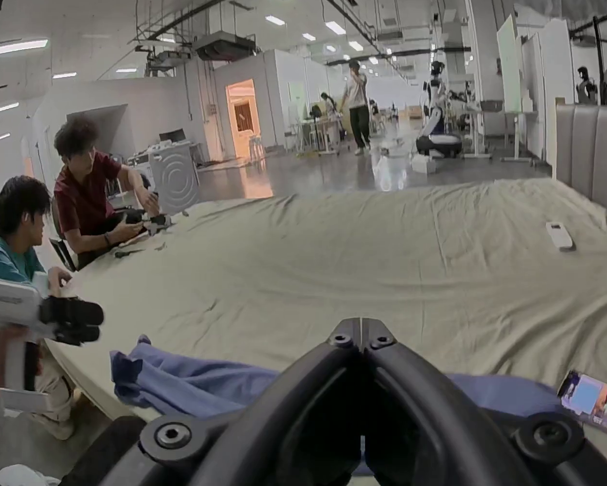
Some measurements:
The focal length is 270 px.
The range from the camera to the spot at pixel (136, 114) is 6.03 m.
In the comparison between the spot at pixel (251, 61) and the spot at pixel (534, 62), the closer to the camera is the spot at pixel (534, 62).
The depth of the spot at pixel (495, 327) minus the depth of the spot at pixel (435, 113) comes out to -3.07 m.
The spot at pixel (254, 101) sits 6.96 m from the camera.
